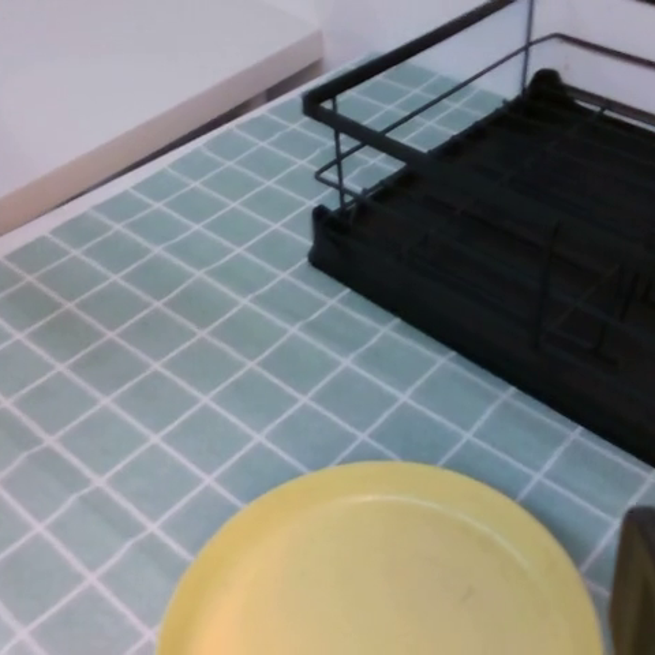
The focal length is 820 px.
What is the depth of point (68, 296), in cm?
59.8
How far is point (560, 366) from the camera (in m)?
0.484
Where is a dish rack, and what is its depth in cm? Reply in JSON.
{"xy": [461, 259], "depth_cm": 57.6}
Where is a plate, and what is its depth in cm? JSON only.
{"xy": [380, 573], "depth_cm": 41.0}
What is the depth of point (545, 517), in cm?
43.1
